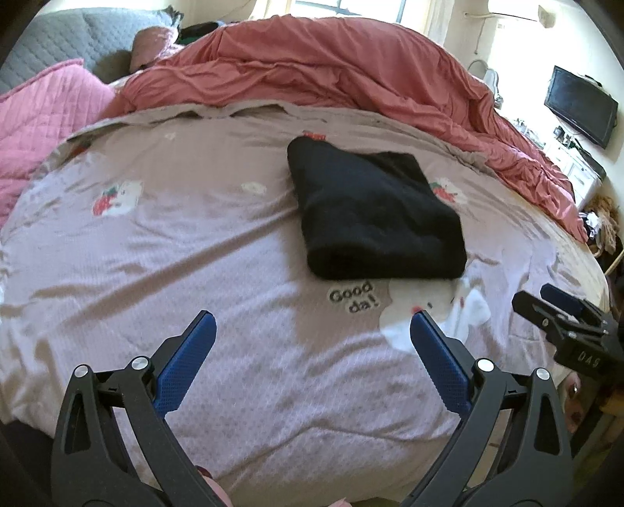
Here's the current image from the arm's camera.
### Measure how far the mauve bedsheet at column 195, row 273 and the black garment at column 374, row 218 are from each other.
~0.178 metres

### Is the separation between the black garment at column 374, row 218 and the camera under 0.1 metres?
No

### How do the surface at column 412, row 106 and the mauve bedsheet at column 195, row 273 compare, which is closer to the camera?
The mauve bedsheet at column 195, row 273

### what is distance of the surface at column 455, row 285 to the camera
~0.241 metres

